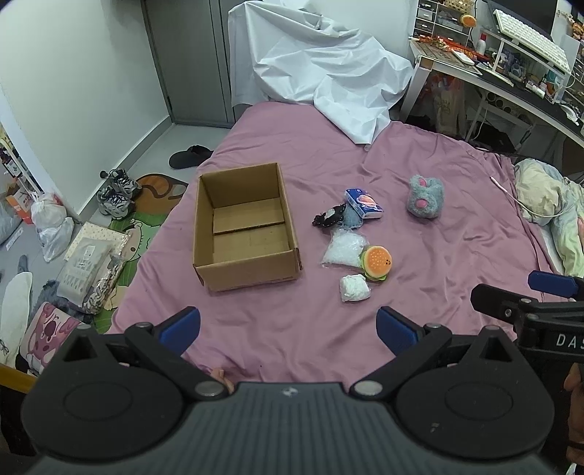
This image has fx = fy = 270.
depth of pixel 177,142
56.4 inches

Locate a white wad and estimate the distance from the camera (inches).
354,288, 15.6 inches

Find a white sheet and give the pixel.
325,73

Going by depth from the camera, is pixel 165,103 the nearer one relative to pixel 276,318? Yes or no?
No

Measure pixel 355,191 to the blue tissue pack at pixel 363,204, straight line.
1.5 inches

